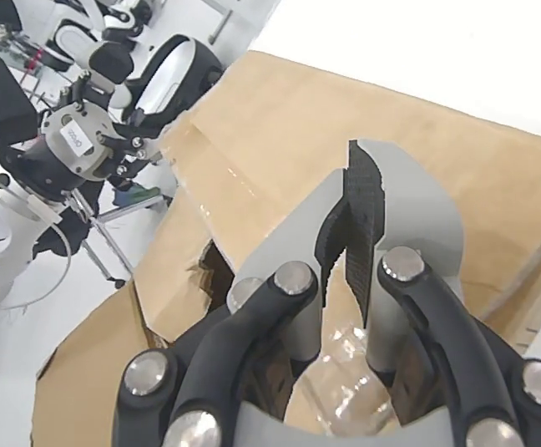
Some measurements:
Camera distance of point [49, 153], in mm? 420 millimetres
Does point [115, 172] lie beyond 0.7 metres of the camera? no
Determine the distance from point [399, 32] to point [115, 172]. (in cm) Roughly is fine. 34 centimetres
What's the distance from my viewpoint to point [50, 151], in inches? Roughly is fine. 17 inches
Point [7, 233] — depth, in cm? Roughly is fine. 42 centimetres
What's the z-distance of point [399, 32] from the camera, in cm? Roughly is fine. 43 centimetres
